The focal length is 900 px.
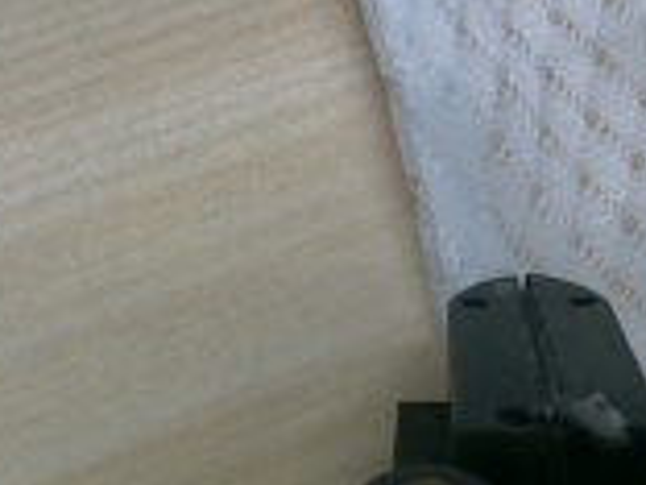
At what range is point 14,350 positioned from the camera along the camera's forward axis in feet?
0.361

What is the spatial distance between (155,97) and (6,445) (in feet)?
0.146

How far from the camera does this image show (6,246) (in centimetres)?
11.2

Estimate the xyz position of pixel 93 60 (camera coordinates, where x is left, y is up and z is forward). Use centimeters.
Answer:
(2.7, 2.2, 11.6)

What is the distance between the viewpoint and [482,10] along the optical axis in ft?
0.382

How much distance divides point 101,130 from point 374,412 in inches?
1.87

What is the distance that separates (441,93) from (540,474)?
0.190 feet

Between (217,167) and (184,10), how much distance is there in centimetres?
2.0

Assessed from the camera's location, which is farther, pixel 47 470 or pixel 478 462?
pixel 47 470

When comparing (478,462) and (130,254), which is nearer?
(478,462)

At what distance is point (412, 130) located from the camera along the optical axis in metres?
0.115

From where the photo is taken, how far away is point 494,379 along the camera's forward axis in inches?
3.04

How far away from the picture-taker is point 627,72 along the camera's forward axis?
0.116 m

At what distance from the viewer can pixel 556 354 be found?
79 mm

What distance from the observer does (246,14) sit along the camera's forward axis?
0.117m

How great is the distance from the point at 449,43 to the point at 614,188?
0.093 ft

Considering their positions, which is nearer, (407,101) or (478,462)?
(478,462)

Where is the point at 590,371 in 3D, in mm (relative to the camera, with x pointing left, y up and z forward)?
(-24, -11, 77)

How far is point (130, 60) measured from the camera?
116 millimetres

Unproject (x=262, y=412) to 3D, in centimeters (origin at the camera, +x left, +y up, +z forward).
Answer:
(0.7, -2.1, 11.0)
